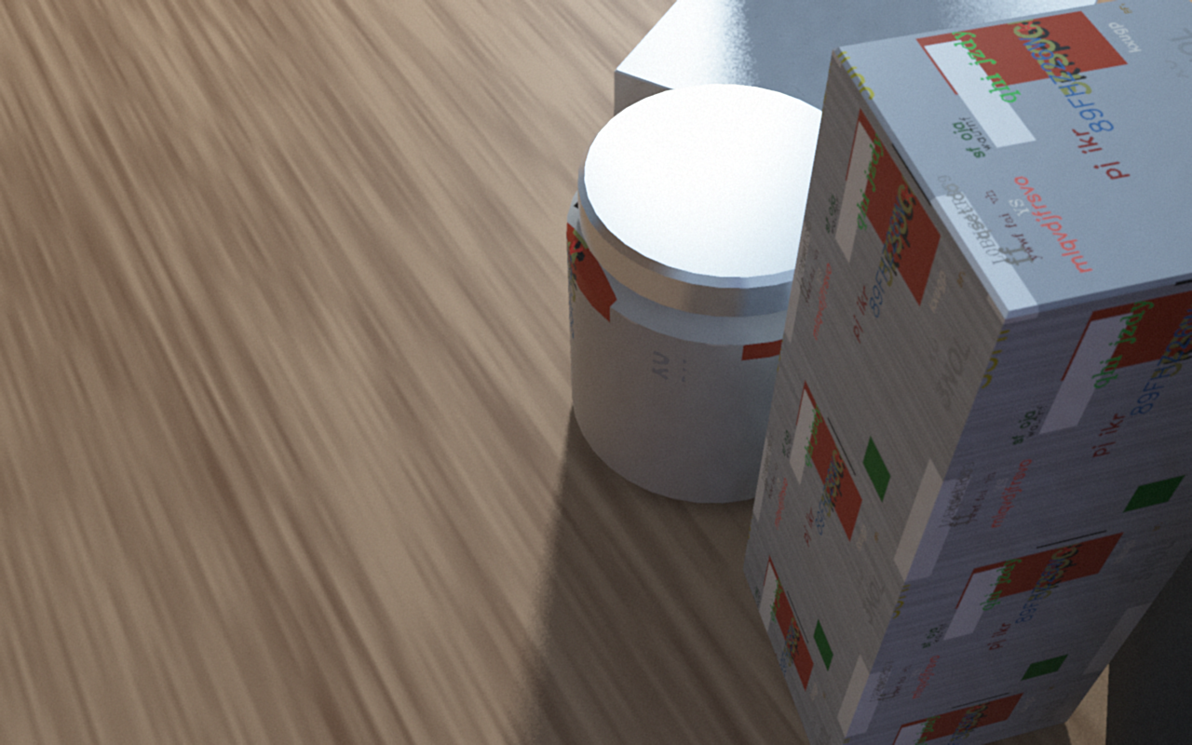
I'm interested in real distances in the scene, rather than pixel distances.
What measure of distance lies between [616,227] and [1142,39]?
0.137m

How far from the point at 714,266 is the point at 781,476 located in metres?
0.056

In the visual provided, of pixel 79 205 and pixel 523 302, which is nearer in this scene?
pixel 523 302

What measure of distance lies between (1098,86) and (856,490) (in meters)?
0.093

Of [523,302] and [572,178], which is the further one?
[572,178]

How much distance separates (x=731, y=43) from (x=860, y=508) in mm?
283

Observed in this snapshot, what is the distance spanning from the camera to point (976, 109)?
0.210 metres

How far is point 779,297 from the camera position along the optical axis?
312mm

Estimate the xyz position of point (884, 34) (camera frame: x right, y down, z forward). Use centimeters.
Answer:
(11.7, -13.7, 49.3)

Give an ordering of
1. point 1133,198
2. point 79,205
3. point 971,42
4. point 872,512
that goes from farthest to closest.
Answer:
point 79,205 > point 872,512 > point 971,42 > point 1133,198

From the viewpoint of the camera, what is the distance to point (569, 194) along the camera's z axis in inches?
18.76

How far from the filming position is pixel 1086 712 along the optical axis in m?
0.340

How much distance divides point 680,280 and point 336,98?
0.262 meters

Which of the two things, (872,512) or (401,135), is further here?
(401,135)

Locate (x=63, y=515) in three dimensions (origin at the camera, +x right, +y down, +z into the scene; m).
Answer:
(-0.168, 0.045, 0.383)

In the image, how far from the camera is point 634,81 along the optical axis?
1.568 feet

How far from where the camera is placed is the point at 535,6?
55.7cm

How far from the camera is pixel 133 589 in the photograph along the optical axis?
366mm

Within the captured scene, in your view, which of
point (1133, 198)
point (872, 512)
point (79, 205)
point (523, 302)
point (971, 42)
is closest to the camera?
point (1133, 198)

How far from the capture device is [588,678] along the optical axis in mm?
347

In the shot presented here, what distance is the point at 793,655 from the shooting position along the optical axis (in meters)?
0.332

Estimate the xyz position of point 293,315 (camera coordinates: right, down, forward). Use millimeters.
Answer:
(-109, -21, 437)

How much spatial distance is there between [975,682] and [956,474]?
104 mm
